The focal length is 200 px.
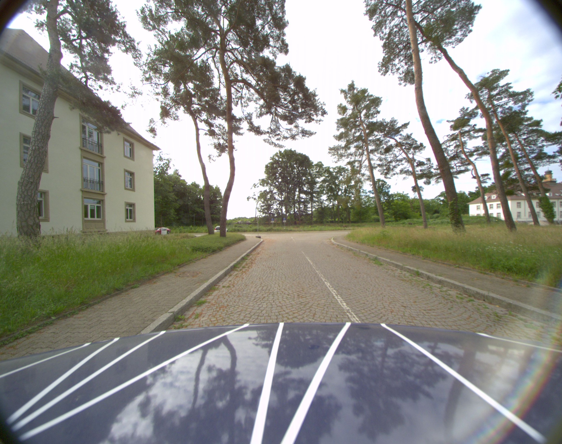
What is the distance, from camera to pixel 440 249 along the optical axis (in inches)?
302

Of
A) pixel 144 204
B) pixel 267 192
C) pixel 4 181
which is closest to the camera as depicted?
pixel 4 181

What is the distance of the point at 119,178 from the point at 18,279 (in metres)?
20.9

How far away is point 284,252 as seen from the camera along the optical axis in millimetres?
11644

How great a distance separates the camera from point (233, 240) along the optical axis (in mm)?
15586

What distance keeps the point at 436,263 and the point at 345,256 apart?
13.1 ft

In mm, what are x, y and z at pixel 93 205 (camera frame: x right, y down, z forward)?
(-17002, -1666, 17745)

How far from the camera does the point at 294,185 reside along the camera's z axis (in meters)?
75.5

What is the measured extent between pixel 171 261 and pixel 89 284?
113 inches

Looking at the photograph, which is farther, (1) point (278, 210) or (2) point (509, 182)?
(1) point (278, 210)

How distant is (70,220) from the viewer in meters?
15.7

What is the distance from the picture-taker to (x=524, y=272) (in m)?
4.78

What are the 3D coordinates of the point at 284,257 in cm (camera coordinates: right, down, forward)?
(11, 169, 1002)

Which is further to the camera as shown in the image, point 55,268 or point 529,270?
point 529,270

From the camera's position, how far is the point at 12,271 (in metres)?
4.07

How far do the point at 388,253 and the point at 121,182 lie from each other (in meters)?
25.4

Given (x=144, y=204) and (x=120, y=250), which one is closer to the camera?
(x=120, y=250)

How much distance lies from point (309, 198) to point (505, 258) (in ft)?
222

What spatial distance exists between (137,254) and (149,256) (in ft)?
1.08

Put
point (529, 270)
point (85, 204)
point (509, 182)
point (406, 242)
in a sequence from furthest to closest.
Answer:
1. point (509, 182)
2. point (85, 204)
3. point (406, 242)
4. point (529, 270)

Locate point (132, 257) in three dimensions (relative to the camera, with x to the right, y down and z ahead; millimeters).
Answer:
(-4294, 948, 5661)

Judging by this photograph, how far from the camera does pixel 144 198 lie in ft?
79.3

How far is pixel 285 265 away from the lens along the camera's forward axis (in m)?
8.22
